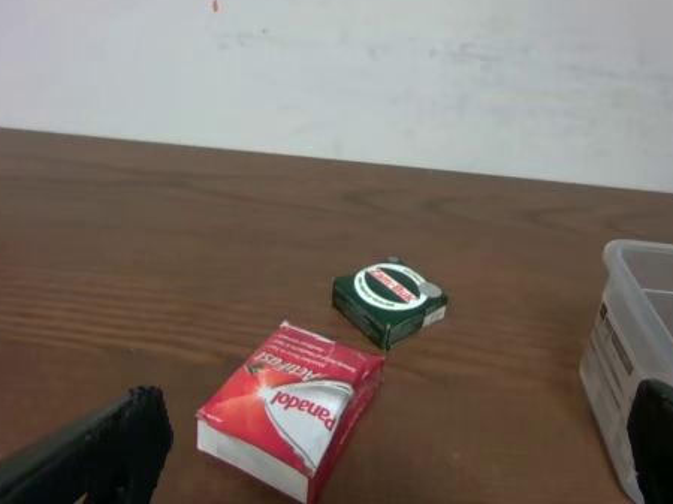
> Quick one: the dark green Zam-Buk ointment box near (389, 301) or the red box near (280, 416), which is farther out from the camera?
dark green Zam-Buk ointment box
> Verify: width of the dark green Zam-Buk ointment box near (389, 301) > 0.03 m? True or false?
true
